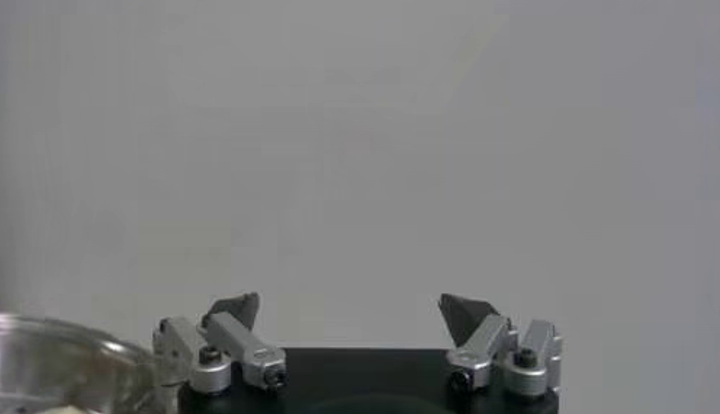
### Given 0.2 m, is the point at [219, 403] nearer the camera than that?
yes

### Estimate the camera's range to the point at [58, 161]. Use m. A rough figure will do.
0.83

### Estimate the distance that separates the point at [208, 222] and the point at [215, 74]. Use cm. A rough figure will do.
21

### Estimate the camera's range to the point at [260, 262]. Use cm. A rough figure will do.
61

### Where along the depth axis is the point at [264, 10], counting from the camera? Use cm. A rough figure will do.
64

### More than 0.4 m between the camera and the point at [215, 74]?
yes

